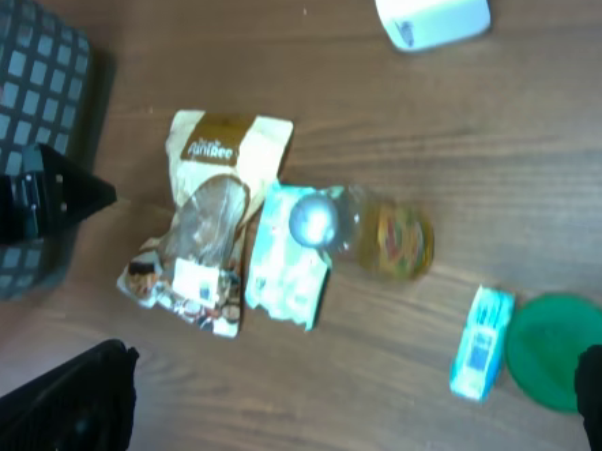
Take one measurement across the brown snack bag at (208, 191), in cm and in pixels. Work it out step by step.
Actual size ~ 21.3 cm
Endpoints: (175, 313), (229, 116)
Size in pixels = sqrt((229 - 175)**2 + (313 - 116)**2) = 204 px
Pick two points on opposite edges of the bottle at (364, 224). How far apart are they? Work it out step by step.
Actual size ~ 4.4 cm
Endpoints: (354, 261), (374, 194)
Size in pixels = sqrt((374 - 354)**2 + (261 - 194)**2) = 70 px
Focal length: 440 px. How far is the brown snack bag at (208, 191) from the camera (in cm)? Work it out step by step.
Distance from the camera = focal length * actual size / size in pixels = 440 * 21.3 / 204 = 45.9 cm
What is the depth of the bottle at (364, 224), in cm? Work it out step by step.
Distance from the camera = focal length * actual size / size in pixels = 440 * 4.4 / 70 = 27.7 cm
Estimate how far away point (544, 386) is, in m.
0.251
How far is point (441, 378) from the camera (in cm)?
35.7
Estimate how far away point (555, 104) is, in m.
0.357
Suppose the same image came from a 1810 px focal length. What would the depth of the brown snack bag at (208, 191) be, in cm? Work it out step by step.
Distance from the camera = focal length * actual size / size in pixels = 1810 * 21.3 / 204 = 189.0 cm
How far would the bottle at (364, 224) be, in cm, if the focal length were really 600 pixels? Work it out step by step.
Distance from the camera = focal length * actual size / size in pixels = 600 * 4.4 / 70 = 37.7 cm
